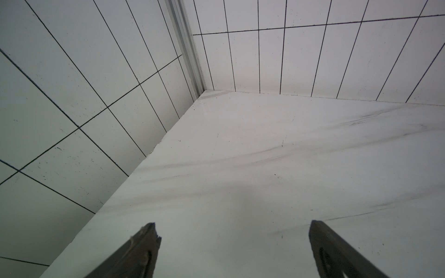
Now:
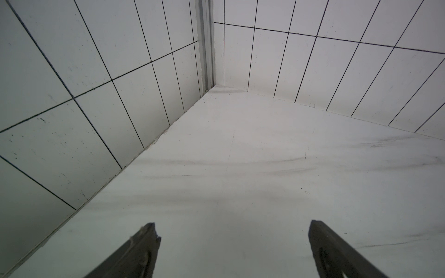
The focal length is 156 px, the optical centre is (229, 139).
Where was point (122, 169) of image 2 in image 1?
[128, 177]
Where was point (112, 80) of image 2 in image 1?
[107, 107]
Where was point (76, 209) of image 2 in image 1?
[96, 214]
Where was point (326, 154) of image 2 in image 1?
[303, 140]
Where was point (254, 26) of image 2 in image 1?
[227, 30]
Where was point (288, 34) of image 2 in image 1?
[258, 31]
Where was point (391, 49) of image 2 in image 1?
[358, 24]
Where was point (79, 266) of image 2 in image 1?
[96, 253]
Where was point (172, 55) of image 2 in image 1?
[158, 74]
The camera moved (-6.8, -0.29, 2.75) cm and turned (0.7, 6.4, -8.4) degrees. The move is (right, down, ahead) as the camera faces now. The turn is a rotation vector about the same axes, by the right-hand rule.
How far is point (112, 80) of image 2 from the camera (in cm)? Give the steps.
In image 1: (107, 107)
Lens distortion: small
Without the rotation = (107, 107) rotated by (-0.7, -6.4, 8.4) degrees = (83, 85)
Disparity in x = 83 − 112 = -29 px
Pixels from centre = 83 − 229 = -146 px
Depth = (focal length × move right − pixels from centre × move ahead) / disparity = (156 × (-6.8) − (-146) × 2.75) / (-29) = (-1060.8 − (-401.5)) / (-29) = -659.3 / (-29) = 22.7 cm
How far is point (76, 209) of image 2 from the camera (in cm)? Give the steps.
In image 1: (96, 214)
Lens distortion: small, but non-square pixels can throw off triangulation
Estimated depth ≈ 23.3 cm
